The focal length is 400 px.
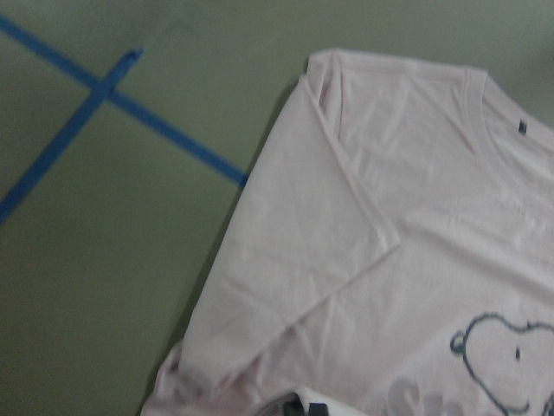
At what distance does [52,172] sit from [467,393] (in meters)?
0.33

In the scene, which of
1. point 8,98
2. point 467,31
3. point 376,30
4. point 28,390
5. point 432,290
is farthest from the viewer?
point 467,31

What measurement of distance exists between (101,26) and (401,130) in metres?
0.25

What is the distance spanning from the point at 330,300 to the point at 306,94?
0.531 feet

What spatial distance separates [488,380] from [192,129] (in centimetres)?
28.8

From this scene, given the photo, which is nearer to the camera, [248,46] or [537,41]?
[248,46]

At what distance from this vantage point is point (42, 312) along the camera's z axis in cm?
23.8

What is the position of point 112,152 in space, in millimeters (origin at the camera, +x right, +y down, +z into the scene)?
(-112, -39, 273)

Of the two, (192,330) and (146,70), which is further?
(146,70)

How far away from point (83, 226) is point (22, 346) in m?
0.08

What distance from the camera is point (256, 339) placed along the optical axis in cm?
26.6

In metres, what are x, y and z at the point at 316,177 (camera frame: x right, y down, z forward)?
(0.030, -0.025, 0.306)

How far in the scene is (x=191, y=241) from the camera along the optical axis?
27.1cm

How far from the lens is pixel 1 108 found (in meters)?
0.26

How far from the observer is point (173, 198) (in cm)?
27.6

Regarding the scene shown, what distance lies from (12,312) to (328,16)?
1.067 ft

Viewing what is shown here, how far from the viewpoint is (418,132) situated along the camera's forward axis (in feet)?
1.13

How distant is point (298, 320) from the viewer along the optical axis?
27.6 centimetres

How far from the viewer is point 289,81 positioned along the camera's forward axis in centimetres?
32.4

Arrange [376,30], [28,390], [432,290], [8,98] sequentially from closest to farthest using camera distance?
[28,390] < [8,98] < [432,290] < [376,30]

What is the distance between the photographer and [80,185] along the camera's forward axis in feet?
0.86

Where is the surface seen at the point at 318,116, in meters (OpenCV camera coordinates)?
(0.032, -0.075, 0.321)

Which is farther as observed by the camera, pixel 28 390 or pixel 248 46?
pixel 248 46
